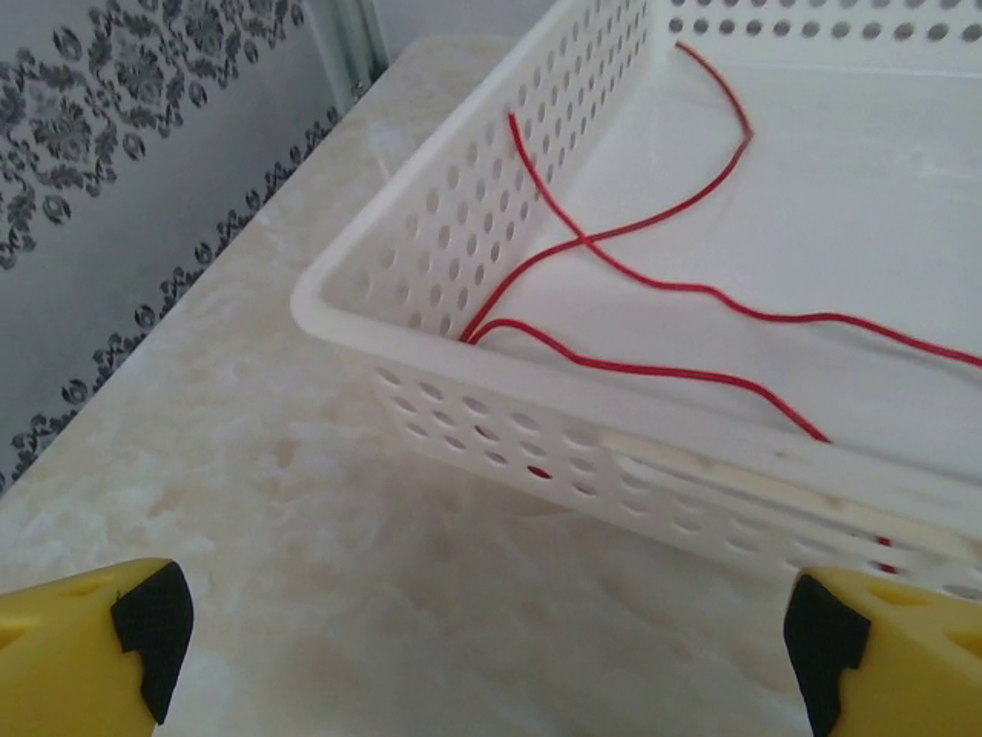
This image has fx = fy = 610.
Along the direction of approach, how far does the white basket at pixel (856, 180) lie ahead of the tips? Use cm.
Around 21.8 cm forward.
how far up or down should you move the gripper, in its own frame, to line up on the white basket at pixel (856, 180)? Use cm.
Move the gripper 3.1 cm up.
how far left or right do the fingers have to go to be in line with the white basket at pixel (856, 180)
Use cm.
It's 17.0 cm to the right.
